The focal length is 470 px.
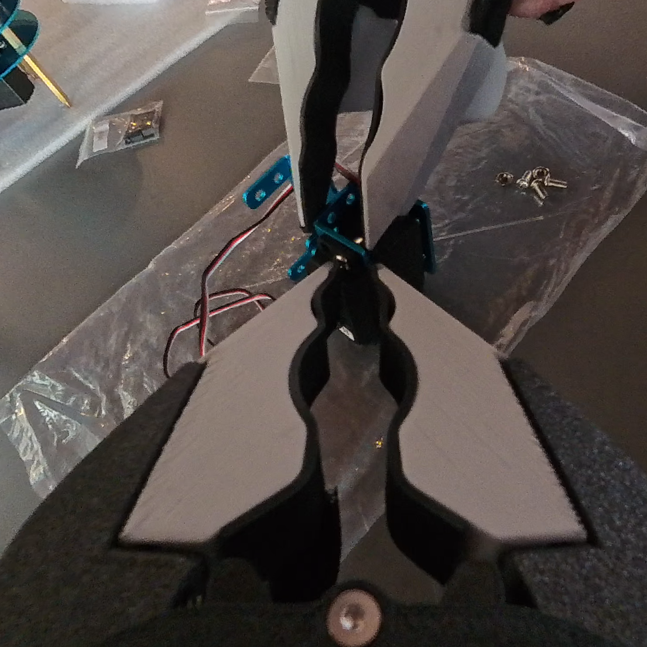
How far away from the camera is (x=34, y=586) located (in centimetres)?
6.2

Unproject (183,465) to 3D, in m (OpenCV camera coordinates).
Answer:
(-0.021, 0.022, 0.076)

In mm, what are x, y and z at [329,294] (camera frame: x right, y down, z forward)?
(3, -8, 121)

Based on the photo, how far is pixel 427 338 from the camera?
0.10 m

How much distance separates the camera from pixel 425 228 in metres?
0.17

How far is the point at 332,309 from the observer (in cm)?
12.3

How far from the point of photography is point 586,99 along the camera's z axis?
22.3 cm

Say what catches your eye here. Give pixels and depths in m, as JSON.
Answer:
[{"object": "white foam slab", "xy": [43, 128], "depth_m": 0.352}, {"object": "loose blue strip", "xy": [267, 186], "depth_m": 0.171}]

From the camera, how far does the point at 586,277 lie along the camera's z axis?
0.591 feet

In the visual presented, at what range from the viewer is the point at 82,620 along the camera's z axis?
0.191ft

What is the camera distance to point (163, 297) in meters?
0.24
